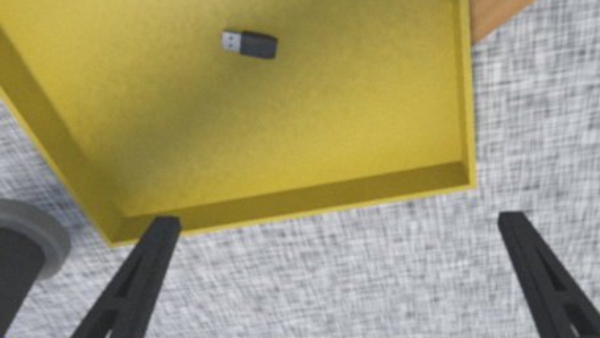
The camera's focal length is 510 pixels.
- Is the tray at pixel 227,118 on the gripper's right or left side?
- Left
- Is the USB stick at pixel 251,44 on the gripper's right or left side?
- Left
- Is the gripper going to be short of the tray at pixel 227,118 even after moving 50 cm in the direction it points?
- No
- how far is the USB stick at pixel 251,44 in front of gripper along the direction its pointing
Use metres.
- 0.222 m
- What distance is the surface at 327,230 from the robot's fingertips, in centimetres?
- 33.3 cm
